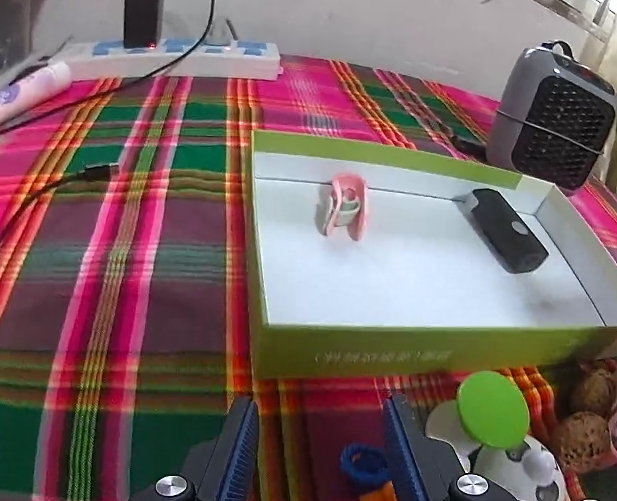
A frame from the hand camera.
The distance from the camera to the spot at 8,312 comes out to 15.4 cm.
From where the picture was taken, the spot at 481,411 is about 13.1 cm away.
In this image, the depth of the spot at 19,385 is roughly 13.1 cm.
